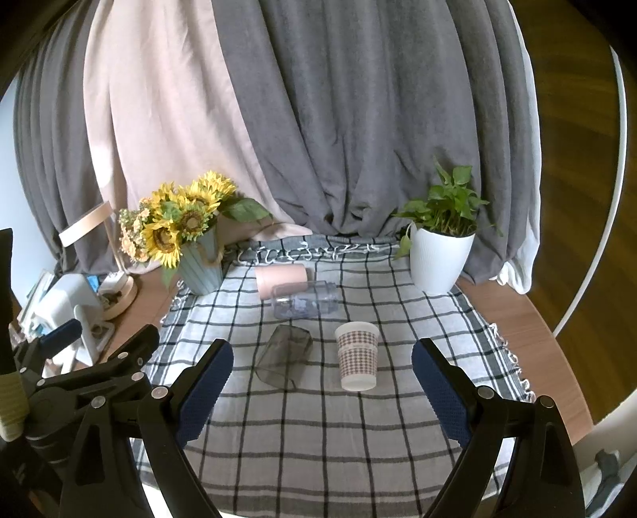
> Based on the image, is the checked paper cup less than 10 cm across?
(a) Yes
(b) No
a
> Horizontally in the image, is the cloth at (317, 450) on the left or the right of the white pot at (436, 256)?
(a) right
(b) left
b
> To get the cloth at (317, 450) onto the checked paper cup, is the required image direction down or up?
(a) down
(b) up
b
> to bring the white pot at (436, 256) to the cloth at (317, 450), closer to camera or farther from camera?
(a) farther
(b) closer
b
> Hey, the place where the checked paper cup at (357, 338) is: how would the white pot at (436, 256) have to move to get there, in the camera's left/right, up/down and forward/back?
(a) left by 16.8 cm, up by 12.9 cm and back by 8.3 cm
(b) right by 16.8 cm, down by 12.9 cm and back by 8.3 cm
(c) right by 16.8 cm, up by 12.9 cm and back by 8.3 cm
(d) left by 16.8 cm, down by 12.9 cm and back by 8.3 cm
d
